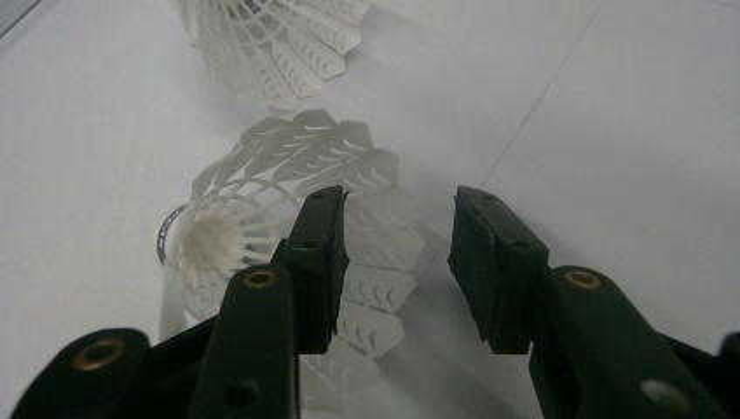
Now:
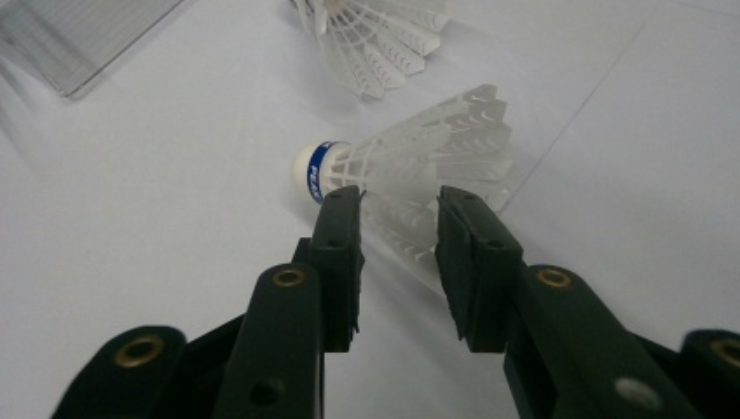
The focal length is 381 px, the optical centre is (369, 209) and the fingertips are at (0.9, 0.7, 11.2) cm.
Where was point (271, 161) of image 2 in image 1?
[165, 195]
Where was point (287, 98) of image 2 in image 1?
[183, 113]
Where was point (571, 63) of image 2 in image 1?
[516, 59]
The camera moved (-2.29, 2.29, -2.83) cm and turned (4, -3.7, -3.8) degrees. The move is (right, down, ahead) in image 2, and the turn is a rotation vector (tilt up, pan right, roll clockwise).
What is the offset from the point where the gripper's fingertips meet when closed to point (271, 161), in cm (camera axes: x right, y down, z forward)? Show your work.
Match in image 1: (165, 195)
Lens distortion: small
Without the rotation = (165, 195) rotated by (-4, 3.7, 3.8) degrees = (196, 209)
Parallax in x = 196 - 271 = -75 px
Pixels from centre = 196 - 369 = -173 px
Depth = (focal length · move right - pixels from centre · move ahead) / parallax = (381 · (-2.29) - (-173) · (-2.83)) / (-75) = (-872.49 - 489.59) / (-75) = -1362.08 / (-75) = 18.2 cm
Right of the camera = (x - centre x) · depth / focal length = (271 - 369) · 18.2 / 381 = -4.7 cm
Down from the camera = (y - centre y) · depth / focal length = (161 - 209) · 18.2 / 381 = -2.3 cm
Offset = (right, down, depth) - fingertips = (-4.7, -2.3, 18.2) - (0.9, 0.7, 11.2) = (-5.6, -3.0, 7.0) cm
Between the fingers? no
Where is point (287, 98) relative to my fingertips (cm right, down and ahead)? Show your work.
Match in image 1: (183, 113)
Lens distortion: small
Without the rotation = (183, 113) rotated by (-4, 3.7, 3.8) degrees = (221, 132)
Parallax in x = 221 - 287 = -66 px
Pixels from centre = 221 - 369 = -148 px
Depth = (focal length · move right - pixels from centre · move ahead) / parallax = (381 · (-2.29) - (-148) · (-2.83)) / (-66) = (-872.49 - 418.84) / (-66) = -1291.33 / (-66) = 19.6 cm
Right of the camera = (x - centre x) · depth / focal length = (287 - 369) · 19.6 / 381 = -4.2 cm
Down from the camera = (y - centre y) · depth / focal length = (98 - 209) · 19.6 / 381 = -5.7 cm
Offset = (right, down, depth) - fingertips = (-4.2, -5.7, 19.6) - (0.9, 0.7, 11.2) = (-5.1, -6.4, 8.4) cm
Between the fingers? no
